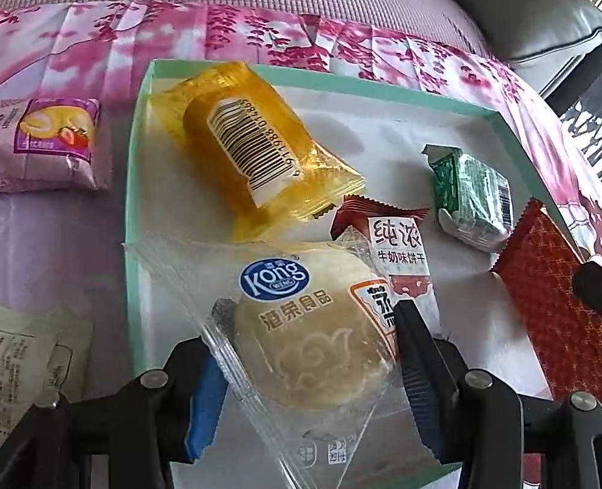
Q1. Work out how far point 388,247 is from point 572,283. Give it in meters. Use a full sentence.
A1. The real-world distance between point 388,247 and point 572,283 is approximately 0.098 meters.

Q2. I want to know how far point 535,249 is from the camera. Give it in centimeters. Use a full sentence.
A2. Point 535,249 is at a depth of 17.9 centimeters.

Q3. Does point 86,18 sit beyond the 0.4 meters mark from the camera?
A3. no

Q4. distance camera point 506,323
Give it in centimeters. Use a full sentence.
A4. Point 506,323 lies at roughly 20.7 centimeters from the camera.

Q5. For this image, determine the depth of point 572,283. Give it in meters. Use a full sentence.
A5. From where the picture was taken, point 572,283 is about 0.149 meters away.

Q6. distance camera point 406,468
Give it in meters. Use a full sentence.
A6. The camera is separated from point 406,468 by 0.149 meters.

